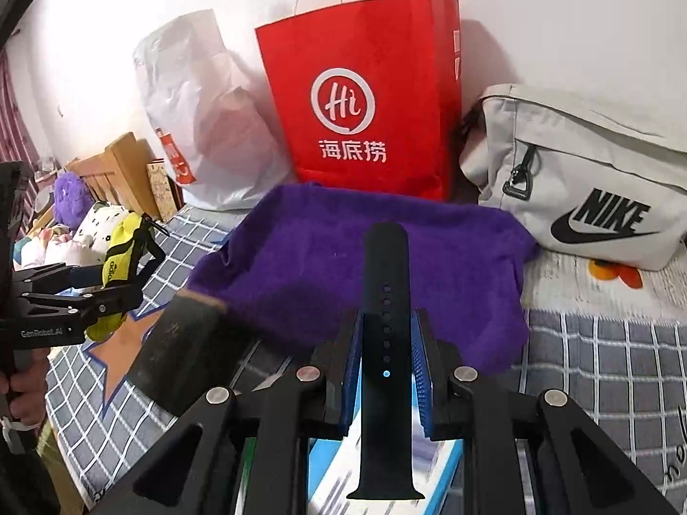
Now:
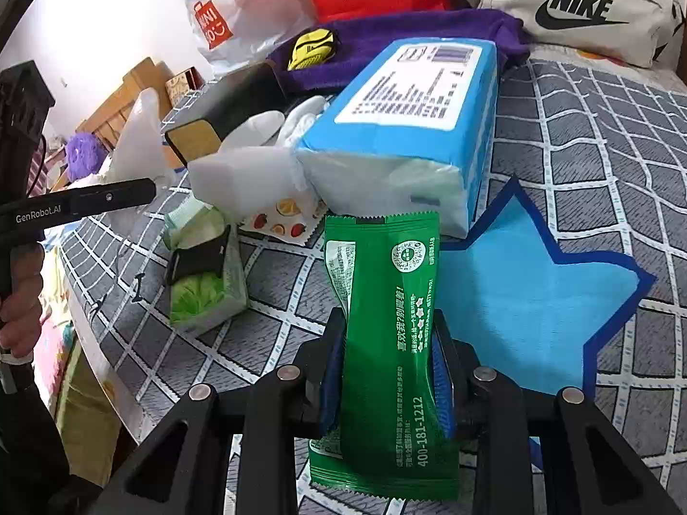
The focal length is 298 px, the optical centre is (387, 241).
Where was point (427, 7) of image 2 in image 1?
[423, 192]
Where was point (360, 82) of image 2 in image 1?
[315, 477]
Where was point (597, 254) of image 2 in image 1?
out of view
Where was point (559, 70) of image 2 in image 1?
[559, 340]
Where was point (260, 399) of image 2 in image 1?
on the gripper
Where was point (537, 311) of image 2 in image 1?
out of view
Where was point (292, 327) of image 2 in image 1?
out of view
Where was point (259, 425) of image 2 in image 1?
on the gripper
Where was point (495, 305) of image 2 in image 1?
out of view
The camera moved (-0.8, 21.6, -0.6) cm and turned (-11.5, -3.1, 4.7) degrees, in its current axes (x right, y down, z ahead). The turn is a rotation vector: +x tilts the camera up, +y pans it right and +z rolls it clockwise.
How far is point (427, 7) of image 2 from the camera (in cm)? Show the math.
Same point in image 1: (423, 192)
Lens distortion: too large to triangulate
Estimated depth ≈ 34.3 cm
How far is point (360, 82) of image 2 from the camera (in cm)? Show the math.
Same point in image 1: (315, 477)
Lens distortion: too large to triangulate
Estimated depth ≈ 16.8 cm
